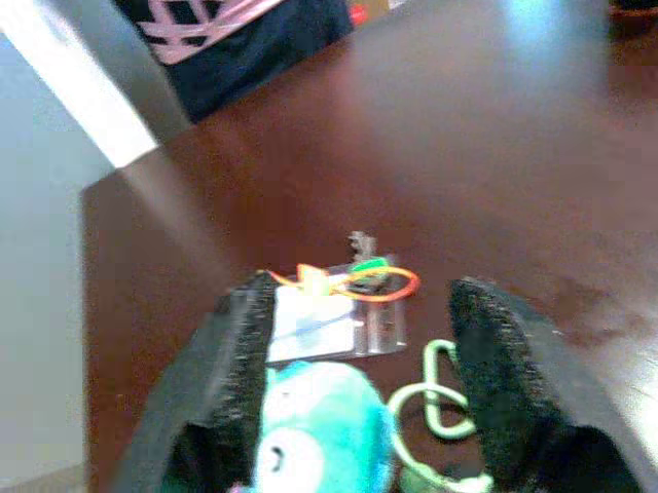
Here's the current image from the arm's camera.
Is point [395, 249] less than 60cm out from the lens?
Yes.

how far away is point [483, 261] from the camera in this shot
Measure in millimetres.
221mm.

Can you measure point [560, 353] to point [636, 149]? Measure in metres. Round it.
0.22m.

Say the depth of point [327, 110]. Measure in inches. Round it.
17in.

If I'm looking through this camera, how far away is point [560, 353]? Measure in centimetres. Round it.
8cm.

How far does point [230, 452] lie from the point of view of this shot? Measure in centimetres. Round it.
7cm.

